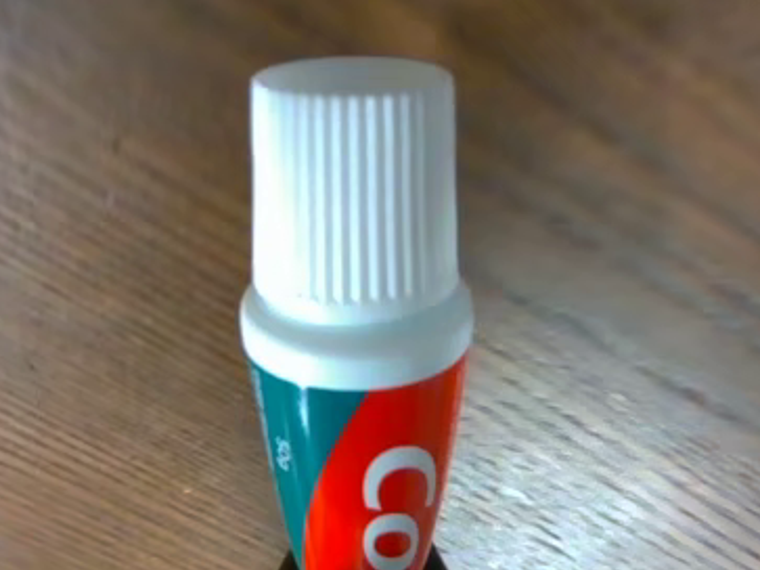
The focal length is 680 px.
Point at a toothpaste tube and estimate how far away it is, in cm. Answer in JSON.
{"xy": [356, 300], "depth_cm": 5.5}
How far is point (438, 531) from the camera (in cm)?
10.4
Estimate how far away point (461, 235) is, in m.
0.08
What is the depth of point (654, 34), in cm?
6.8
